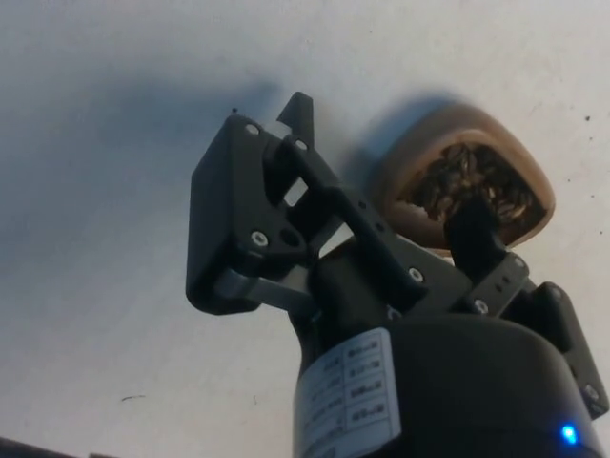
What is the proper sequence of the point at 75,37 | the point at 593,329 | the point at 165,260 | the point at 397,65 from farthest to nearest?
the point at 593,329, the point at 165,260, the point at 397,65, the point at 75,37

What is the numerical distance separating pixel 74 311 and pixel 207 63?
16.4cm

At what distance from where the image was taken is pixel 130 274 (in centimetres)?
30.4

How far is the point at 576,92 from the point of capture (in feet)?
0.856

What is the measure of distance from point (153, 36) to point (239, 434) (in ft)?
0.972

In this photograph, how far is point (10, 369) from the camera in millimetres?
344

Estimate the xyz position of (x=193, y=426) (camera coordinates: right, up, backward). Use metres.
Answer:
(-0.080, -0.130, -0.408)

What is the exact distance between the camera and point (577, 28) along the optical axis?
0.240 metres

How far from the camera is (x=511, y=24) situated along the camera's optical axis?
23.6cm

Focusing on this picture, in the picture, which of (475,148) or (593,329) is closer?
(475,148)

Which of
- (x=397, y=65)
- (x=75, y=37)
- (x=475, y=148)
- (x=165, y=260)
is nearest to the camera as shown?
(x=75, y=37)

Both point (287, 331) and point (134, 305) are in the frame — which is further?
point (287, 331)

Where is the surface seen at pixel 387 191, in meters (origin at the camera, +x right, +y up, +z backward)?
(0.035, 0.021, -0.256)

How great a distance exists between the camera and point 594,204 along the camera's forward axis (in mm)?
309

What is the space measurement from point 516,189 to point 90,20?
199 millimetres

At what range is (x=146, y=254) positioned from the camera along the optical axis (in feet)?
0.970

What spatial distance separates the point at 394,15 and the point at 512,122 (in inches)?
3.13

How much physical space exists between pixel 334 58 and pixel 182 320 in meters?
0.174

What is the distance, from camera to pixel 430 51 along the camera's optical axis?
0.240 meters

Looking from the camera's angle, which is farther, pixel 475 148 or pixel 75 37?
pixel 475 148

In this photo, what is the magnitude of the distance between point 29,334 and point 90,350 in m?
0.034

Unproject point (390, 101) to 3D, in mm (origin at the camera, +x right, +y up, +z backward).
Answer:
(36, 60, -253)

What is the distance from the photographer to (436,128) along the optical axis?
245 millimetres
